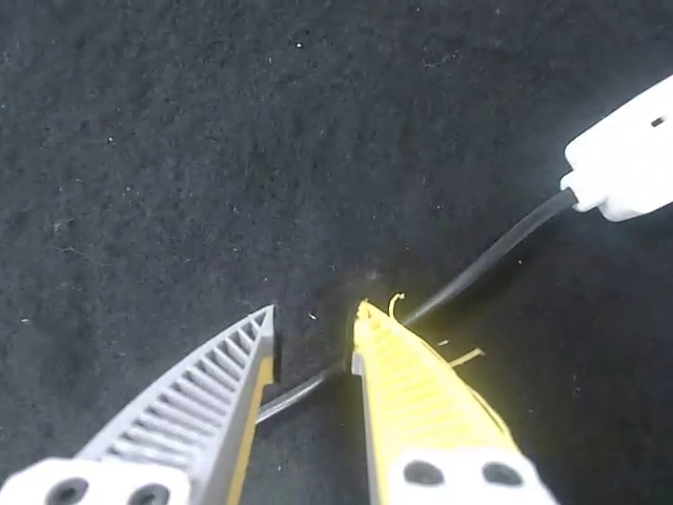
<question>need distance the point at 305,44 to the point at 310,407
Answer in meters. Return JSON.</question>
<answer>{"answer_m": 0.120}</answer>
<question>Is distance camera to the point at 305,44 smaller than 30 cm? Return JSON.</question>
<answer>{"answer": true}</answer>
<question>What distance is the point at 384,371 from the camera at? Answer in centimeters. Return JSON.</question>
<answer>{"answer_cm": 10.0}</answer>
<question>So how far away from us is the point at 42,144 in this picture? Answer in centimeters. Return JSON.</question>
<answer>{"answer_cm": 16.7}</answer>
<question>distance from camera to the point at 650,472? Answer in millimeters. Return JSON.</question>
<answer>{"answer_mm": 127}</answer>
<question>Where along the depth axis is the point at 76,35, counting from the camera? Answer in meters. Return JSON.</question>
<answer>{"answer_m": 0.177}</answer>
